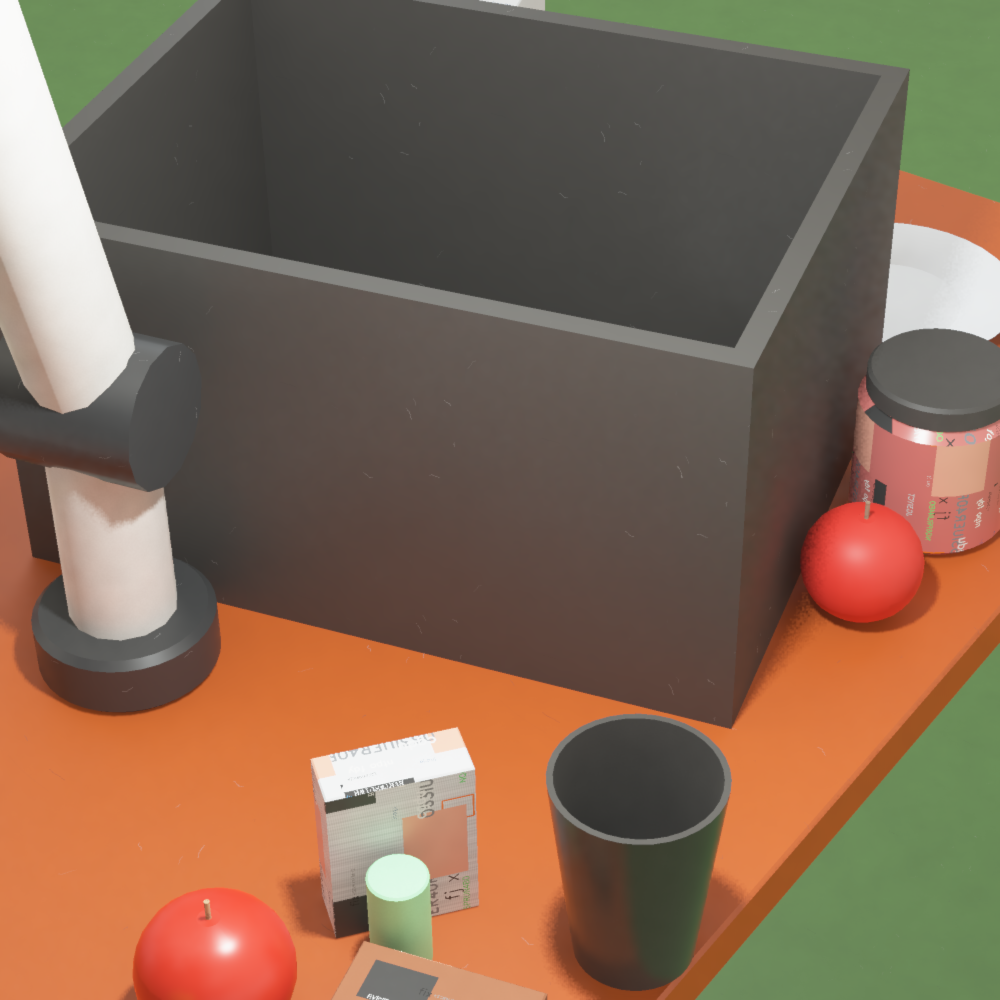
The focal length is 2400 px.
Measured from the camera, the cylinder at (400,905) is 1.05 meters away.
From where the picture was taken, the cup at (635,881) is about 1.01 meters away.
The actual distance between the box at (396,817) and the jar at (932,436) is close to 0.38 meters.
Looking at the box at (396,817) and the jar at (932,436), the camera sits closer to the box.
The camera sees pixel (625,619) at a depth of 1.19 meters.
